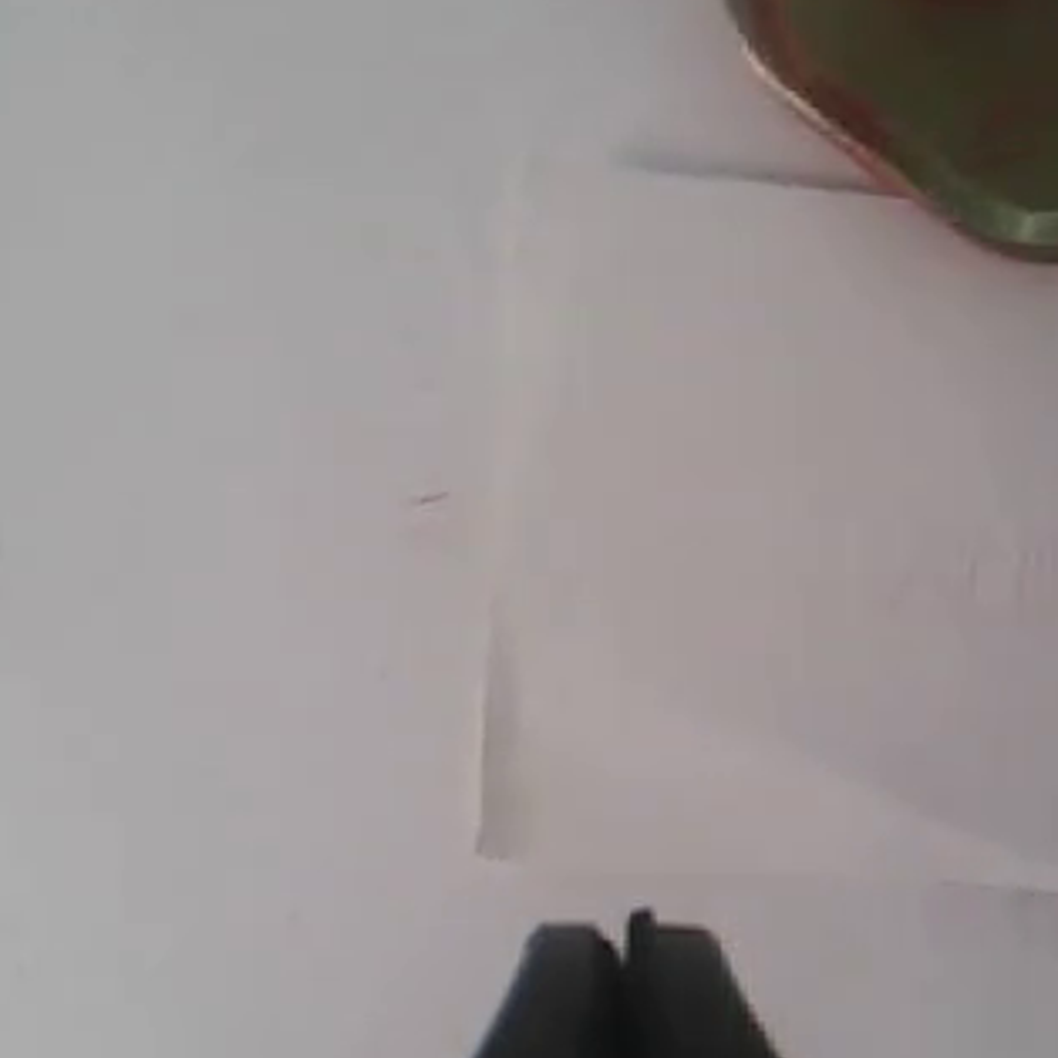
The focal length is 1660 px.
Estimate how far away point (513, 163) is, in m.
0.256
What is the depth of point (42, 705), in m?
0.247
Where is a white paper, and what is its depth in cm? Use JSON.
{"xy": [928, 561], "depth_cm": 25.6}
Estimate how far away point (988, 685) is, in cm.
25.6
